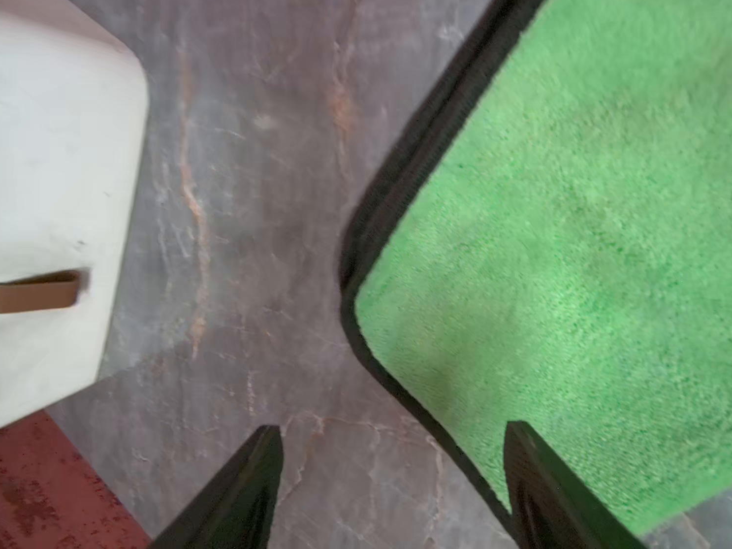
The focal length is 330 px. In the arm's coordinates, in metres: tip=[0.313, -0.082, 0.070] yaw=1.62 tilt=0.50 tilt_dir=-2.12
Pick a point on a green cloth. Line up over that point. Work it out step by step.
Green cloth: at (618, 283)
Going straight down, the gripper lands at: (448, 345)
Error right in the picture: about 0.060 m
Error up in the picture: about 0.034 m
Picture right, in the arm's axes = (cos(yaw), sin(yaw)) = (cos(1.62), sin(1.62)) = (-0.049, 0.999)
Picture up, in the arm's axes = (-sin(yaw), cos(yaw)) = (-0.999, -0.049)
Move = error right * picture right + error up * picture up = 0.060 * (-0.049, 0.999) + 0.034 * (-0.999, -0.049) = (-0.037, 0.058) m
New position = tip + move = (0.313, -0.082) + (-0.037, 0.058) = (0.276, -0.024) m
Length of the move = sqrt((-0.037)^2 + 0.058^2) = 0.069 m
Lined up already (within 0.02 m)? 0.069 >= 0.02, so no
